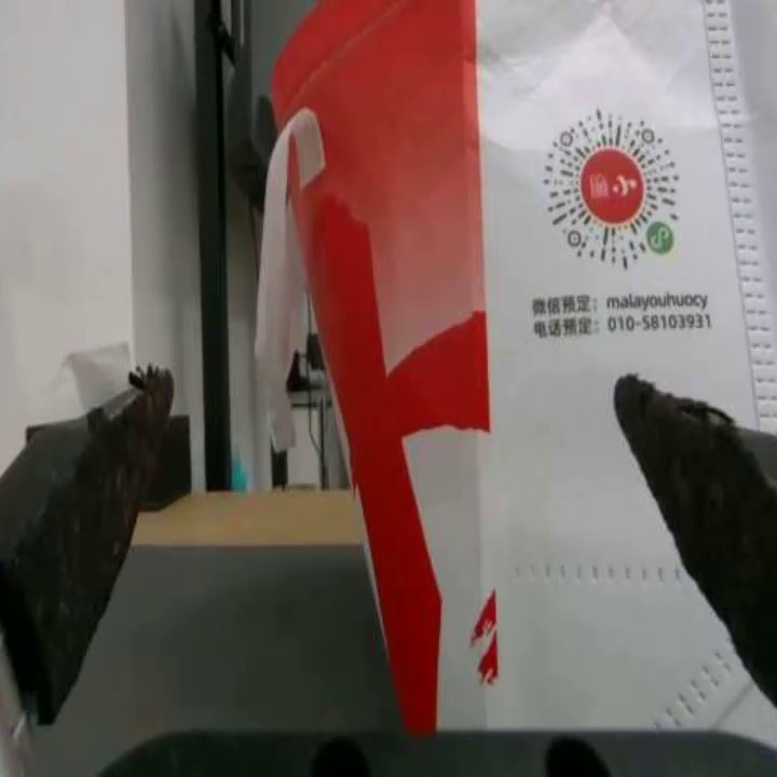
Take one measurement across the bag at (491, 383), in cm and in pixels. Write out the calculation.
Physical span: about 16.9 cm
Opposite edges: (334, 395), (775, 363)
Span in pixels = sqrt((775 - 334)^2 + (395 - 363)^2) = 442 px
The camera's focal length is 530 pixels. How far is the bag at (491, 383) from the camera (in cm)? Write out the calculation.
Depth = focal length * physical span / span in pixels = 530 * 16.9 / 442 = 20.3 cm
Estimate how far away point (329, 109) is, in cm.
25.0
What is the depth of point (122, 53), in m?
0.86
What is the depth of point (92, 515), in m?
0.09
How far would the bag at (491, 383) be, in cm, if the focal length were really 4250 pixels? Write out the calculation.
Depth = focal length * physical span / span in pixels = 4250 * 16.9 / 442 = 162.5 cm
